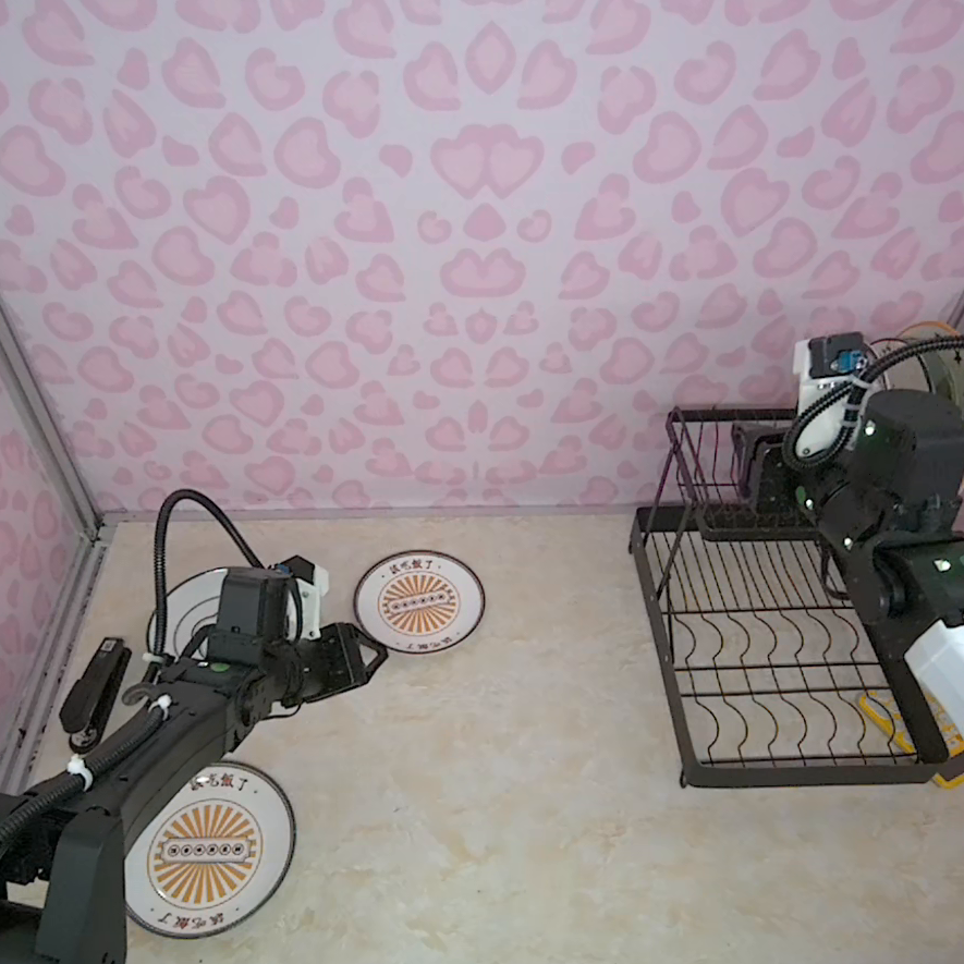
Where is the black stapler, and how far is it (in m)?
(111, 658), 1.046 m
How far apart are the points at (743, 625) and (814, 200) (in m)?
0.510
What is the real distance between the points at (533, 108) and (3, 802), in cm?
80.9
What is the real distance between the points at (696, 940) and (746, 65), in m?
0.893
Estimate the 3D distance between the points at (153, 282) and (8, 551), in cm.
40.0
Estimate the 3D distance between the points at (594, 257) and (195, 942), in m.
0.883
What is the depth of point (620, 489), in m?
1.252
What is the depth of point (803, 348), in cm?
63.9
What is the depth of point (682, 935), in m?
0.848
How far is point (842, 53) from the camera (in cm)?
81.1
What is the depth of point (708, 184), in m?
0.908
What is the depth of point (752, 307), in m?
1.021
